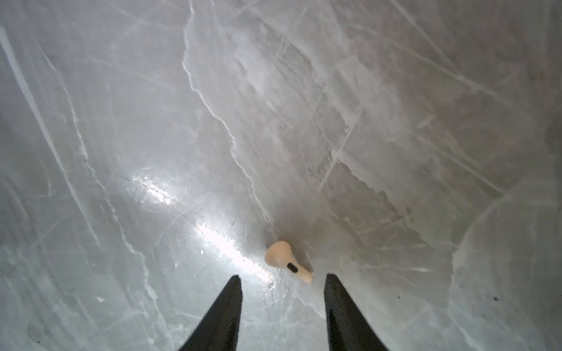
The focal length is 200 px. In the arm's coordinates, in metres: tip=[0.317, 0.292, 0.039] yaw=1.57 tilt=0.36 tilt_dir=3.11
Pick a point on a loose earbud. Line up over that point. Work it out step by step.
Loose earbud: at (286, 261)
Spot straight below the gripper: (280, 261)
Error right in the image ≈ 0.004 m
Error up in the image ≈ 0.000 m
Image right, in the arm's axes = (cos(yaw), sin(yaw)) = (cos(1.57), sin(1.57)) = (0.001, 1.000)
Image up, in the arm's axes = (-sin(yaw), cos(yaw)) = (-1.000, 0.001)
Move = error right × image right + error up × image up = 0.004 × (0.001, 1.000) + 0.000 × (-1.000, 0.001) = (0.000, 0.004) m
New position = tip + move = (0.317, 0.292) + (0.000, 0.004) = (0.317, 0.296) m
Length of the move = √(0.000² + 0.004²) = 0.004 m
Lined up to begin with (within 0.02 m)? 0.004 < 0.02, so yes
